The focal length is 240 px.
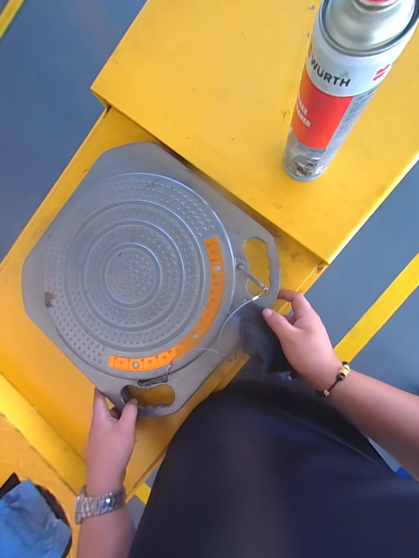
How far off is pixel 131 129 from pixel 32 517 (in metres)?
0.714

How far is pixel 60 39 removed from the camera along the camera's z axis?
5.077 feet

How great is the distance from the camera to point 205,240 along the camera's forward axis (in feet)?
1.203

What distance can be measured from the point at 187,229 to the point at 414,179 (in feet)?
5.310

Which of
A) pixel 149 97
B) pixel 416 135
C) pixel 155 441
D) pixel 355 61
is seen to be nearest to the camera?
pixel 355 61

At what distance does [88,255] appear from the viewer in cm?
40.3

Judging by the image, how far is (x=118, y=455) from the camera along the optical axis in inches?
13.47

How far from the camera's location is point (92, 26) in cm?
161.0

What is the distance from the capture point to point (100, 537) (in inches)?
11.81

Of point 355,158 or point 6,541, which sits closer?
point 355,158

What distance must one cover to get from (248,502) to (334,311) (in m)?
1.280

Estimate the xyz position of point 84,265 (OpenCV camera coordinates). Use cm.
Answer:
(-21.3, -2.4, 40.4)

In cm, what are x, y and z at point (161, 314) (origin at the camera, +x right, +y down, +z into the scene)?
(-7.6, 5.7, 38.0)

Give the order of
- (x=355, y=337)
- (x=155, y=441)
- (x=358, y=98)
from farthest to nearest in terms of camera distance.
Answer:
(x=355, y=337) > (x=155, y=441) > (x=358, y=98)

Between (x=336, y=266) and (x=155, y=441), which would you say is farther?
(x=336, y=266)

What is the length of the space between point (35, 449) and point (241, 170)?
591 millimetres

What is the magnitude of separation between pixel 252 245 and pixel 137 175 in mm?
223

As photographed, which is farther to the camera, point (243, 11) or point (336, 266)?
point (336, 266)

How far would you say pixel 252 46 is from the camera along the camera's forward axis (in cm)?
35.5

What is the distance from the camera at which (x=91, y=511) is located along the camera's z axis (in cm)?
30.8

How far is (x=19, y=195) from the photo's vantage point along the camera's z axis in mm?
1709

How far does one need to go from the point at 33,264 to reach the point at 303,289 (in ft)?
1.569

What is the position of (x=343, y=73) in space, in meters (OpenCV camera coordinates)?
(0.097, -0.149, 0.172)
